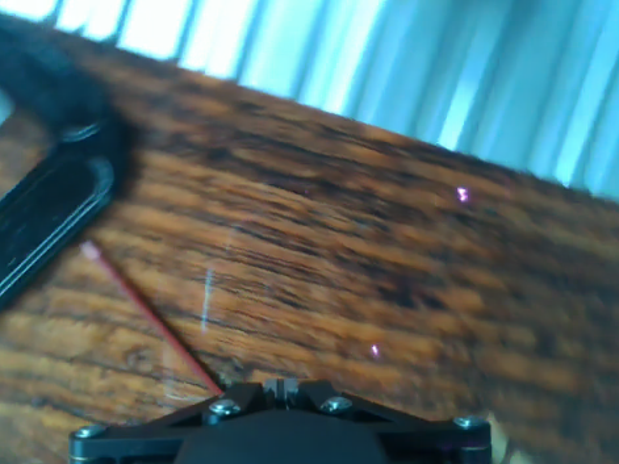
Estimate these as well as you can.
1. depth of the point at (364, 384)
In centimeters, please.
It's roughly 39.1 cm from the lens.
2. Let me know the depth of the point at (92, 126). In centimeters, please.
I'd say 35.4 cm.
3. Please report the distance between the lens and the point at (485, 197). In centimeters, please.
Looks like 38.7 cm.
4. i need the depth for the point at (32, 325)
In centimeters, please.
Roughly 37.3 cm from the viewpoint.
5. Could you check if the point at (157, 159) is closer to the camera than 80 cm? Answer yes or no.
yes
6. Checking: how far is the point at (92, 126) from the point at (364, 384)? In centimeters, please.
Around 23.6 cm, point to point.
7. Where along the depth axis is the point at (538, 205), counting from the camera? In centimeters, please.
39.0 cm, roughly.
